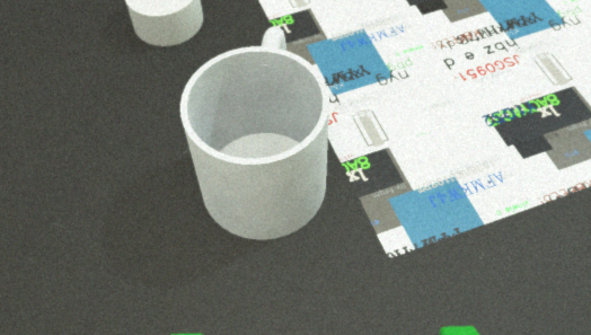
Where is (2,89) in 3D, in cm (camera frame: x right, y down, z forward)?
(-19.0, -5.0, 41.4)

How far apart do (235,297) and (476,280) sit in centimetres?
12.4

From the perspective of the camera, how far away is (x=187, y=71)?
41.9 cm

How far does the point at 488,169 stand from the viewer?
0.38 m

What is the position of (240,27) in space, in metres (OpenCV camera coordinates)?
(-0.037, -0.095, 0.440)

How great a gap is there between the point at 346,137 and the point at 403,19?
0.346 ft

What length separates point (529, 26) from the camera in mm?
435

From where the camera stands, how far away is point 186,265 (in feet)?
1.14

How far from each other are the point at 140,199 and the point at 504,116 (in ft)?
0.72

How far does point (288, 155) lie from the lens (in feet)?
0.96

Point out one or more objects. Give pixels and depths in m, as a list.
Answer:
- mug (256,124): 0.379 m
- cap (164,5): 0.413 m

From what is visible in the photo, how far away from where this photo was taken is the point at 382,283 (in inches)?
13.37

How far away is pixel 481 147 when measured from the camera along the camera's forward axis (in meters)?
0.38

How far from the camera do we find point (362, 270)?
0.34 metres
